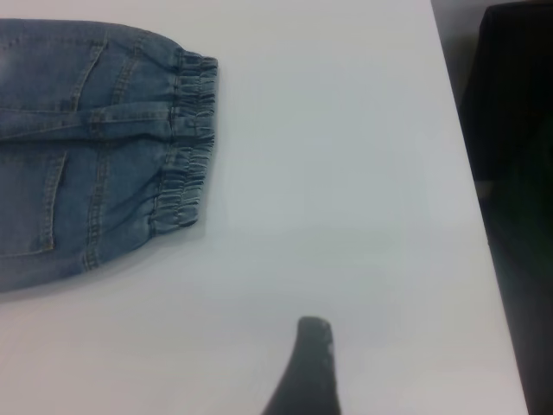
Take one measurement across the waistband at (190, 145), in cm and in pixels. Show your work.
Actual size: about 3.9 cm
Opposite edges: (171, 142), (210, 149)
Size in pixels = sqrt((210 - 171)^2 + (149 - 142)^2) = 40 px
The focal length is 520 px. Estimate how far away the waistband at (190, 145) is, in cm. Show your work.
Depth = focal length * actual size / size in pixels = 520 * 3.9 / 40 = 50.7 cm
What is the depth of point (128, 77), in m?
0.550
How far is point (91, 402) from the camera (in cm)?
38.9
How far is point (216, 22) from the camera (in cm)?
61.4
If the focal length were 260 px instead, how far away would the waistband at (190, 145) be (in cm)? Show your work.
Depth = focal length * actual size / size in pixels = 260 * 3.9 / 40 = 25.4 cm
